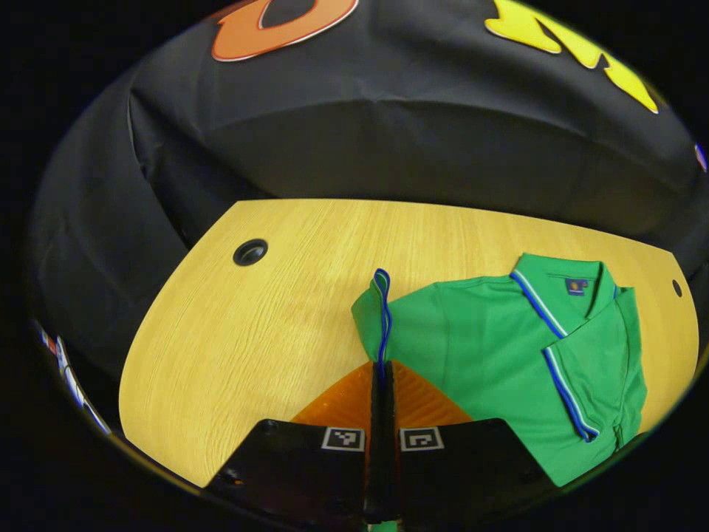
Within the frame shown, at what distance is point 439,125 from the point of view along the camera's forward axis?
226mm

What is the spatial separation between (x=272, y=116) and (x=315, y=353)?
0.342 metres

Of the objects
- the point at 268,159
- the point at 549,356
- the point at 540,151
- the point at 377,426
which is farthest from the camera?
the point at 268,159

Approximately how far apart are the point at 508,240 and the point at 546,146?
16.1 centimetres

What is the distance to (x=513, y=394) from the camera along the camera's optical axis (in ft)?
0.432

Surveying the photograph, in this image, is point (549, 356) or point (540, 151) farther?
point (540, 151)

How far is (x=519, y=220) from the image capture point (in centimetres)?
28.4

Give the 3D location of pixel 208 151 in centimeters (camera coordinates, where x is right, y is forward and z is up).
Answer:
(-27.1, 31.7, 23.0)

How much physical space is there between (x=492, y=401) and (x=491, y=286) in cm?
13.1

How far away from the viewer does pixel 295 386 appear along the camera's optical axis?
176 mm

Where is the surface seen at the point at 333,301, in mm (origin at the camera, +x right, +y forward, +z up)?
(-22, 234, -40)

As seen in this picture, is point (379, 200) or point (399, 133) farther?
point (379, 200)

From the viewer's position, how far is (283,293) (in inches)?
9.75

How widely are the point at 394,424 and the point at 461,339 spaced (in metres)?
0.131

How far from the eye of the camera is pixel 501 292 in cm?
20.5

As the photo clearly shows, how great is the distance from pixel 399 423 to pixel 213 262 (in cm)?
32.7

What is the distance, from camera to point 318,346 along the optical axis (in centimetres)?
20.0

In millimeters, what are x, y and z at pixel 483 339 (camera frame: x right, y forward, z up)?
(110, 174, -73)

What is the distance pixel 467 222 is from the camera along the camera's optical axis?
0.294 metres

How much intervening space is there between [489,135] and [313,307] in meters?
0.306

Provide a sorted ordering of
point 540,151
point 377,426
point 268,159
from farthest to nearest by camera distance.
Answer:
point 268,159, point 540,151, point 377,426

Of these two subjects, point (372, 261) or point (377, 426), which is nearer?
point (377, 426)

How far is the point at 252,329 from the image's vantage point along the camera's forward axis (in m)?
0.221
